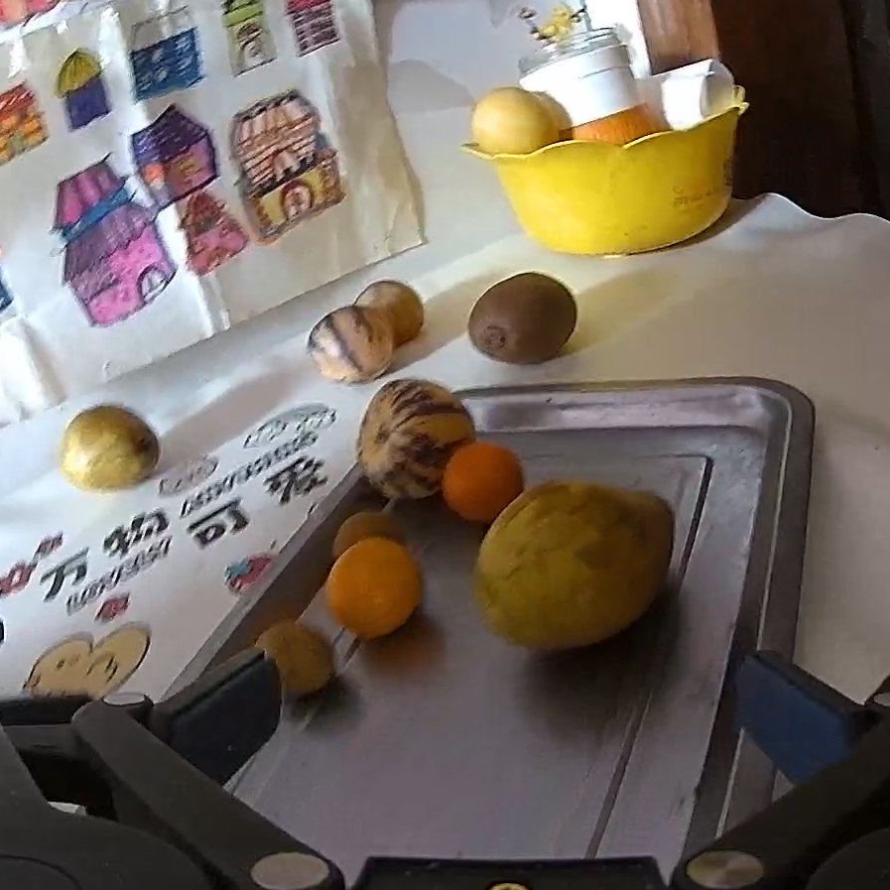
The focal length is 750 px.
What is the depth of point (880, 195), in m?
0.684
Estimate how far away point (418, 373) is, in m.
0.441
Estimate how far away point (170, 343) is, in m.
0.481
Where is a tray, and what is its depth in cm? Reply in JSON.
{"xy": [448, 742], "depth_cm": 21.7}
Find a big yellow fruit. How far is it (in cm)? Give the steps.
Location: (575, 559)
Endpoints: (479, 551), (663, 584)
Span in the image = √((663 − 479)² + (584 − 551)²) = 187 px
True span ≈ 5.5 cm
Depth = focal length × true span ÷ span in the image = 750 × 5.5 ÷ 187 = 22.1 cm
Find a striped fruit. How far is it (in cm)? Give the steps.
Location: (415, 425)
Endpoints: (376, 490), (443, 388)
Span in the image = √((443 − 376)² + (490 − 388)²) = 122 px
True span ≈ 5.2 cm
Depth = focal length × true span ÷ span in the image = 750 × 5.2 ÷ 122 = 32.0 cm
